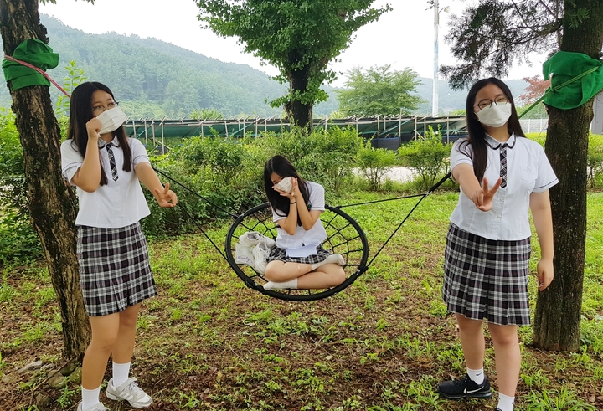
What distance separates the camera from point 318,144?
7141mm

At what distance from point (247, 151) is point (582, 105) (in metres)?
4.67

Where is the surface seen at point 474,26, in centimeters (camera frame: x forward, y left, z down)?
(216, -95, -98)

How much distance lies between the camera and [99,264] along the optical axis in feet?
5.28

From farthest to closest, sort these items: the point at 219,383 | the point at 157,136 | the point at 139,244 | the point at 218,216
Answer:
the point at 157,136 > the point at 218,216 > the point at 219,383 > the point at 139,244

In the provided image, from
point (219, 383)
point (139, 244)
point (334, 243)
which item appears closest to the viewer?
point (139, 244)

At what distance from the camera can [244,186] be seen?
582cm

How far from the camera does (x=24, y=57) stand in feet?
5.67

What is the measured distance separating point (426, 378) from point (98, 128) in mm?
1956

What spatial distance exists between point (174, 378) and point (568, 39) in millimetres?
2636

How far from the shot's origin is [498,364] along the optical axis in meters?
1.61

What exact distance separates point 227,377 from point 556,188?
1.99 metres

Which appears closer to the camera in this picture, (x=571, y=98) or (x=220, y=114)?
(x=571, y=98)

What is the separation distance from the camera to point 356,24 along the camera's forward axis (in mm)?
7992

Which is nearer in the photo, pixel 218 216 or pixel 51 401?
pixel 51 401

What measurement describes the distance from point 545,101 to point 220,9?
6989mm

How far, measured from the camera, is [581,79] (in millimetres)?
1782

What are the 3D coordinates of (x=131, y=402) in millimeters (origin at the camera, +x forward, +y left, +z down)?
(1884, 813, 938)

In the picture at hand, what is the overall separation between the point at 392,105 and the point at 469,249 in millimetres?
25884

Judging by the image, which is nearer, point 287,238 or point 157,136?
point 287,238

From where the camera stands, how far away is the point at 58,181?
73.4 inches

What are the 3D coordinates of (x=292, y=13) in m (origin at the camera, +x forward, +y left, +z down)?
(6.55, 0.15, -3.18)

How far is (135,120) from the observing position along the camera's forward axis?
1235cm
